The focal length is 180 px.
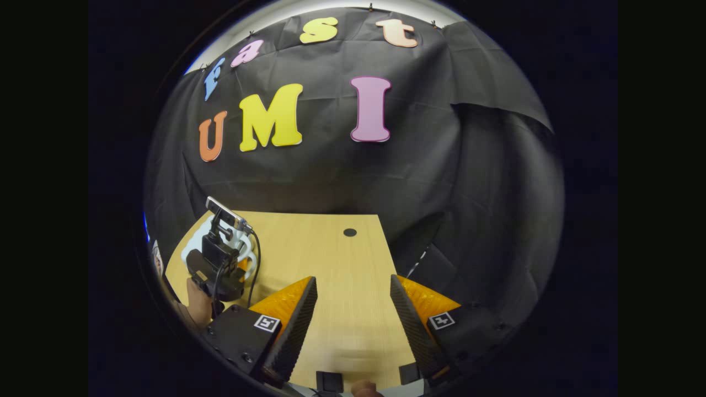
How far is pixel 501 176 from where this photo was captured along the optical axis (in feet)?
1.670

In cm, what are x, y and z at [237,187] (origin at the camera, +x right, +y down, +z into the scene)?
(-63.5, -8.3, 75.7)

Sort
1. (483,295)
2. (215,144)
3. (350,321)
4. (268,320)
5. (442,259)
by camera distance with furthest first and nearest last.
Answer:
(442,259), (215,144), (483,295), (350,321), (268,320)

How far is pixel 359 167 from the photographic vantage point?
0.732 metres

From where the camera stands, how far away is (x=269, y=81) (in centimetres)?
51.6

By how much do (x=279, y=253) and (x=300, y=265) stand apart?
0.351ft

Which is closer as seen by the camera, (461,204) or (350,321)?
(350,321)

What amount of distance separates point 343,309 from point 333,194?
55.8cm

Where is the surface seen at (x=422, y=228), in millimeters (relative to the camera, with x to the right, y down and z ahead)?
(378, 175, 912)

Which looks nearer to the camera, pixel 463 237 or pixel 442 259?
pixel 463 237

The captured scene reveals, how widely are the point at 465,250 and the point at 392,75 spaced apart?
99.8 cm

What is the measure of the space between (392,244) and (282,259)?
0.637m

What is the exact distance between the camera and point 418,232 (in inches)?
36.44

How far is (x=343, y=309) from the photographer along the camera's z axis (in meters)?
0.372

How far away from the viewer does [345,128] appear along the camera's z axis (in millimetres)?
645

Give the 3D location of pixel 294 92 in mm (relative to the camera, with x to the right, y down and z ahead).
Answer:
(-261, -524, 558)

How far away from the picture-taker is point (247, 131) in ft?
2.039

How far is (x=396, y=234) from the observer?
36.28 inches

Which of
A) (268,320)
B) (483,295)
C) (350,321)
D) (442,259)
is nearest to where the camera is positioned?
(268,320)

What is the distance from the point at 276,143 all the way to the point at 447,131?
0.789 m

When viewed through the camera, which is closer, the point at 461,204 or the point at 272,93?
the point at 272,93

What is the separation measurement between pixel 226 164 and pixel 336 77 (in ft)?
2.367

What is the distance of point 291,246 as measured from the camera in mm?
609
